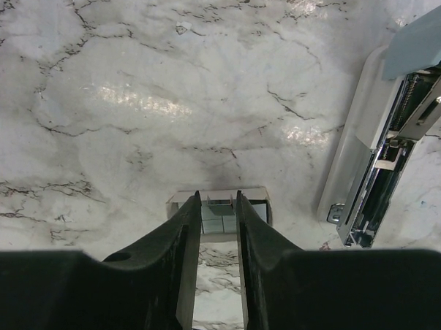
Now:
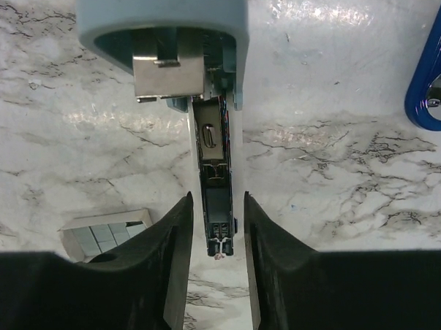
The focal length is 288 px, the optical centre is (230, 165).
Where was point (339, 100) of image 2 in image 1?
out of view
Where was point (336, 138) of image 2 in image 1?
out of view
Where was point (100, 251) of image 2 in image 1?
[201, 229]
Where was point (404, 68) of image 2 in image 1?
out of view
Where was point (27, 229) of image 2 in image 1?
[121, 196]
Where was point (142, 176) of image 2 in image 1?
[272, 150]
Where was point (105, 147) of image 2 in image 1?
[241, 112]
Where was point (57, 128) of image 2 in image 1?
[192, 84]
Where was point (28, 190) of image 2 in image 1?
[135, 152]
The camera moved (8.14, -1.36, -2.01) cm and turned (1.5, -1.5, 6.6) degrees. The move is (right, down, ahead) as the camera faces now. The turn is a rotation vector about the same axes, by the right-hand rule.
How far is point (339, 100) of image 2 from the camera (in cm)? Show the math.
In image 1: out of view, so can't triangulate
Estimated depth: about 15.8 cm
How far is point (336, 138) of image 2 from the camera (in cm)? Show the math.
In image 1: out of view, so can't triangulate
Estimated depth: about 16.7 cm
